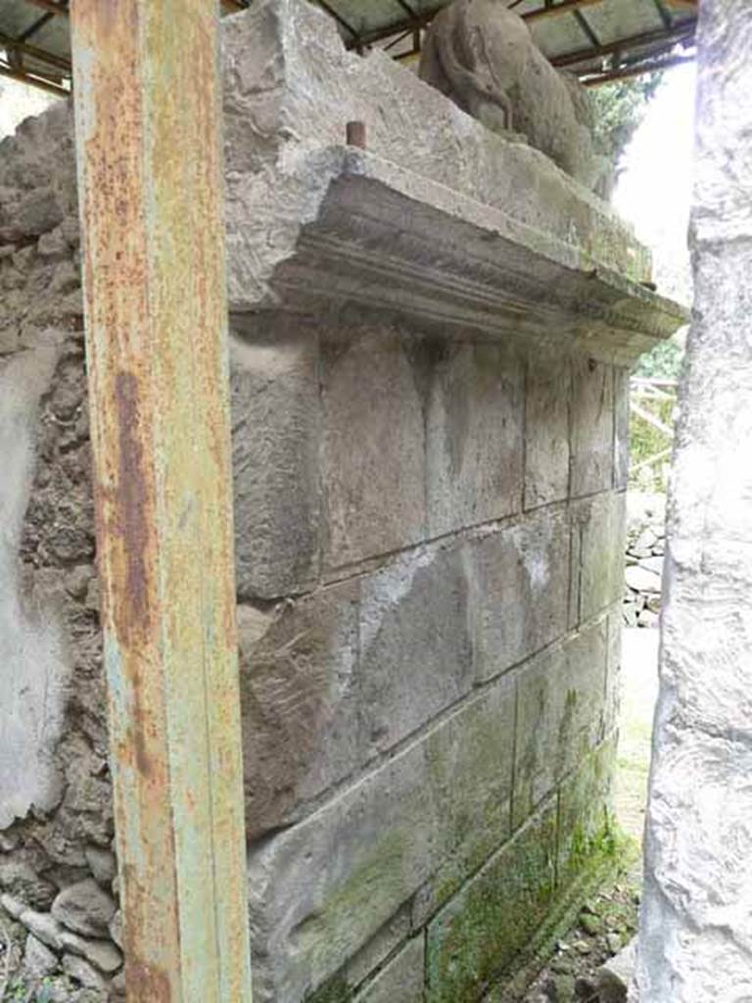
**Question:** I want to know how far the stone block at x=275, y=461 is from the camera. Tell me briefly.
**Answer:** 7.5 feet from the camera.

**Question:** Need to know how long the stone block at x=275, y=461 is before moving on. Answer in a sentence.
**Answer:** It's 1.8 feet long.

